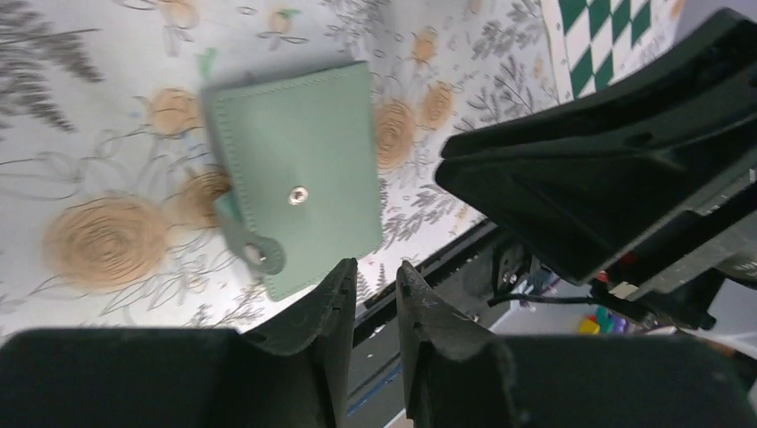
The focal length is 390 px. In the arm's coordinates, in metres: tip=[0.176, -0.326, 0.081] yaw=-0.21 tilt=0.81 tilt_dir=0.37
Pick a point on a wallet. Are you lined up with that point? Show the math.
Wallet: at (298, 211)
Spot straight below the gripper: (302, 219)
Error right in the picture: about -0.002 m
Error up in the picture: about 0.005 m
Picture right, in the arm's axes = (cos(yaw), sin(yaw)) = (cos(-0.21), sin(-0.21)) = (0.978, -0.208)
Picture up, in the arm's axes = (-sin(yaw), cos(yaw)) = (0.208, 0.978)
Move = error right * picture right + error up * picture up = -0.002 * (0.978, -0.208) + 0.005 * (0.208, 0.978) = (-0.001, 0.005) m
New position = tip + move = (0.176, -0.326) + (-0.001, 0.005) = (0.175, -0.321) m
Length of the move = sqrt((-0.001)^2 + 0.005^2) = 0.005 m
Lined up (within 0.02 m)? 0.005 < 0.02, so yes
